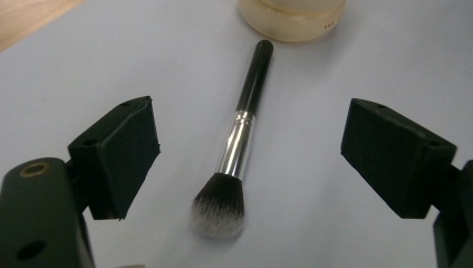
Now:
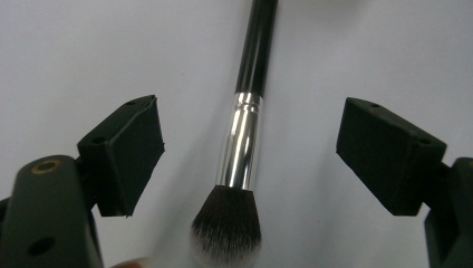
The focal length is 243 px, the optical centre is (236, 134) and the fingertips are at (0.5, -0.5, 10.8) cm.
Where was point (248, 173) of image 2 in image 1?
[239, 168]
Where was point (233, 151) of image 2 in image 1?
[230, 149]
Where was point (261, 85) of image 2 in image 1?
[255, 106]
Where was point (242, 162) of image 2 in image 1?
[236, 159]
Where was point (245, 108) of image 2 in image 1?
[242, 122]
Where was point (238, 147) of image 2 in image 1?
[234, 147]
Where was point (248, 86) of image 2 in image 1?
[245, 106]
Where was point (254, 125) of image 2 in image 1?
[248, 134]
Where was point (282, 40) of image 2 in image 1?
[274, 78]
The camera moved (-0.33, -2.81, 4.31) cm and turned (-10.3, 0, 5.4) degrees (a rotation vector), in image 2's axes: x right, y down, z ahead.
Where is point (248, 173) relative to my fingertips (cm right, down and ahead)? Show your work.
Match in image 1: (239, 168)
Lens distortion: small
Corrected for the turn = (239, 168) rotated by (10.3, 0, -5.4) degrees = (240, 124)
Disparity in y = 124 − 173 = -49 px
Pixels from centre = 124 − 134 = -10 px
Depth = (focal length × move down − pixels from centre × move ahead) ÷ disparity = (243 × (-2.81) − (-10) × 4.31) ÷ (-49) = (-682.83 − (-43.1)) ÷ (-49) = -639.73 ÷ (-49) = 13.1 cm
Right of the camera = (x − centre x) × depth ÷ focal length = (248 − 236) × 13.1 ÷ 243 = 0.6 cm
Down from the camera = (y − centre y) × depth ÷ focal length = (173 − 134) × 13.1 ÷ 243 = 2.1 cm
From the fingertips = (right, down, depth) − fingertips = (0.6, 2.1, 13.1) − (0.5, -0.5, 10.8) = (0.1, 2.6, 2.3) cm
Is that point where the fingertips would close? no
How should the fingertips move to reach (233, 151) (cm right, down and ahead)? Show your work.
Match in image 1: (230, 149)
Lens distortion: small
Corrected for the turn = (230, 149) rotated by (10.3, 0, -5.4) degrees = (229, 106)
Disparity in y = 106 − 151 = -45 px
Pixels from centre = 106 − 134 = -28 px
Depth = (focal length × move down − pixels from centre × move ahead) ÷ disparity = (243 × (-2.81) − (-28) × 4.31) ÷ (-45) = (-682.83 − (-120.68)) ÷ (-45) = -562.15 ÷ (-45) = 12.5 cm
Right of the camera = (x − centre x) × depth ÷ focal length = (233 − 236) × 12.5 ÷ 243 = -0.2 cm
Down from the camera = (y − centre y) × depth ÷ focal length = (151 − 134) × 12.5 ÷ 243 = 0.9 cm
From the fingertips = (right, down, depth) − fingertips = (-0.2, 0.9, 12.5) − (0.5, -0.5, 10.8) = (-0.7, 1.4, 1.7) cm
Is that point where the fingertips would close? no
